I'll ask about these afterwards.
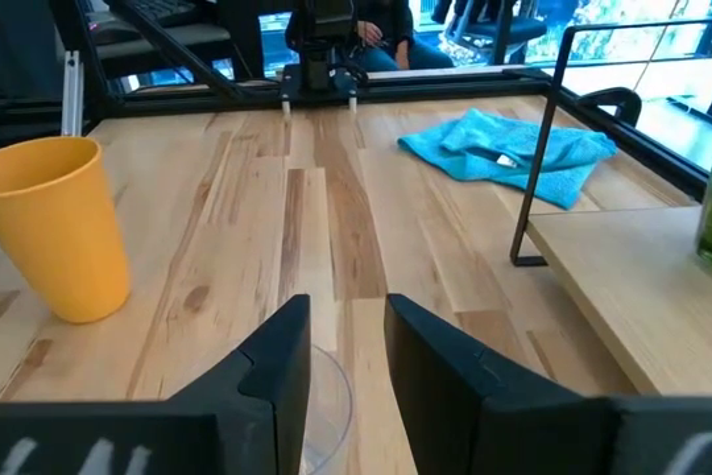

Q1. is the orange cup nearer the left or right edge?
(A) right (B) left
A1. B

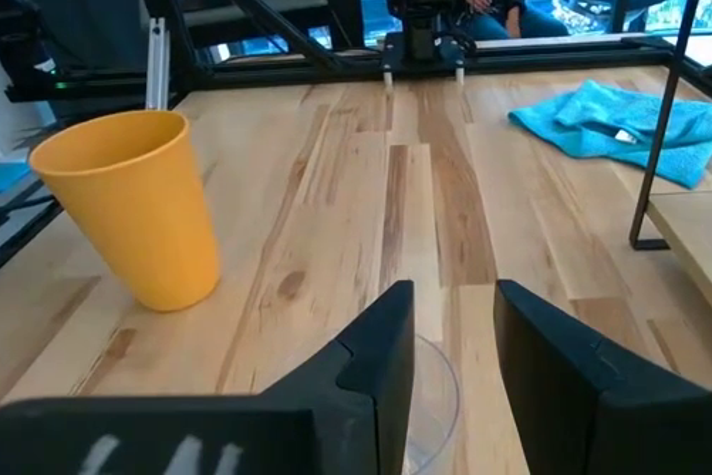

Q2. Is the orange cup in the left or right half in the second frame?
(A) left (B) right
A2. A

